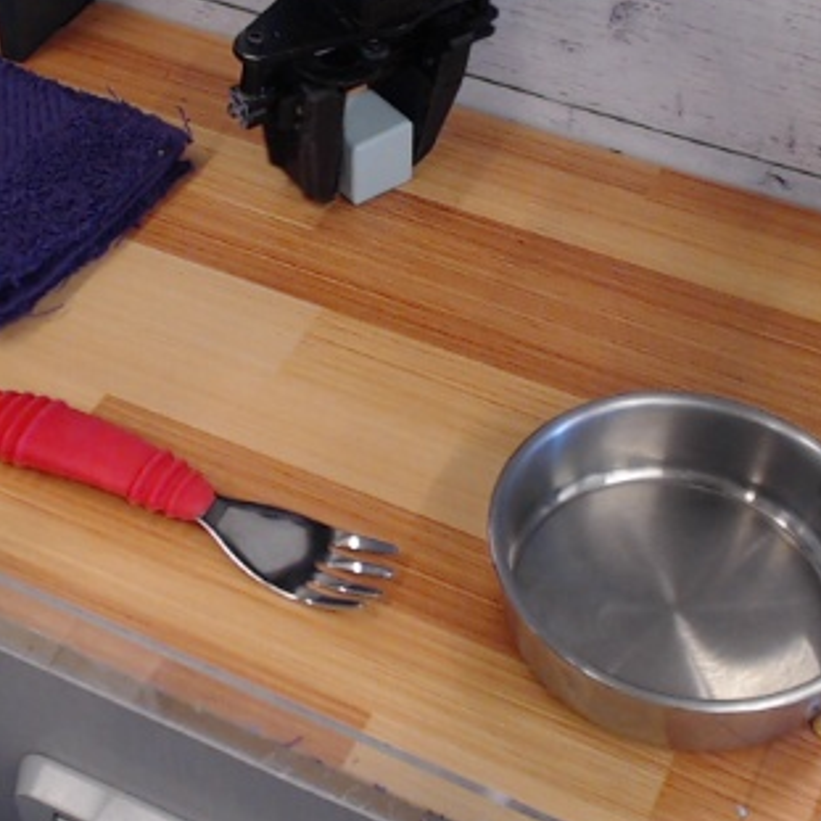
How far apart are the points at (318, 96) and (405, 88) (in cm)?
6.1
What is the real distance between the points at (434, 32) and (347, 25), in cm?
4.3
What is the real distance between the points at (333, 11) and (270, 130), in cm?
5.1
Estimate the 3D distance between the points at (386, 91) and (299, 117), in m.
0.064
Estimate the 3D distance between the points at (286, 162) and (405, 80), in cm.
4.9
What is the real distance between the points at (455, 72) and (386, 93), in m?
0.034
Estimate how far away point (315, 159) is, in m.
0.502
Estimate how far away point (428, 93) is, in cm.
52.6
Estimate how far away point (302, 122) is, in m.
0.488
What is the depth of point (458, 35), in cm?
50.9
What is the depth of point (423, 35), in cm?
51.1
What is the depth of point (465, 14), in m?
0.515
